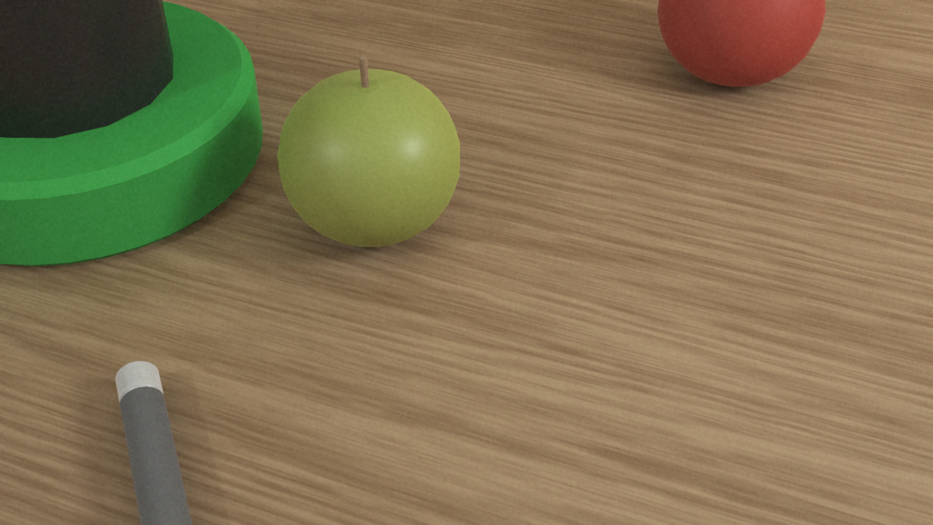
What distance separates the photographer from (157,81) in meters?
0.368

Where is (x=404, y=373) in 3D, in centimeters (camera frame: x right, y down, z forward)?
(-1.9, 3.4, 31.7)

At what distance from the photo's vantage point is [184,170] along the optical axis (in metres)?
0.352

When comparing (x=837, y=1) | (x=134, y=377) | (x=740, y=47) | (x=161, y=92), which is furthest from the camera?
(x=837, y=1)

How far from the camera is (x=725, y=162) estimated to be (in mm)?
401

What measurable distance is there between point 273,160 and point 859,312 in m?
0.217

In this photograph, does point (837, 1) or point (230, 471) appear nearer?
point (230, 471)

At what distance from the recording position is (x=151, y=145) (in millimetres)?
346

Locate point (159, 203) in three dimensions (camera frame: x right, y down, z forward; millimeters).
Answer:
(-102, -20, 351)

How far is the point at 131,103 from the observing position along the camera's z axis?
0.359m

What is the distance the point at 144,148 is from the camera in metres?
0.345

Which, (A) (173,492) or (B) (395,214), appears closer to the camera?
(A) (173,492)

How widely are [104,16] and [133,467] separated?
14.7 centimetres

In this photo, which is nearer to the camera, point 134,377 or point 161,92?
point 134,377

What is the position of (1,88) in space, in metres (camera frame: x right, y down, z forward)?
(-0.149, -0.056, 0.337)

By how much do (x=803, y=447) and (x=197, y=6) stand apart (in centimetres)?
34.4

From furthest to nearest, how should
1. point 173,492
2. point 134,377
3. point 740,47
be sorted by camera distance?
point 740,47
point 134,377
point 173,492

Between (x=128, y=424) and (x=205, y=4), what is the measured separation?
0.882 ft

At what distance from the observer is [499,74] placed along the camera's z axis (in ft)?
1.473

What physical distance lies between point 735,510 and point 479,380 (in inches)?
3.24

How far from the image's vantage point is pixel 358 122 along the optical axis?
0.325 metres

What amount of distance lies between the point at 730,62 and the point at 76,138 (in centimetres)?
24.5

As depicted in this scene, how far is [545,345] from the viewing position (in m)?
0.326
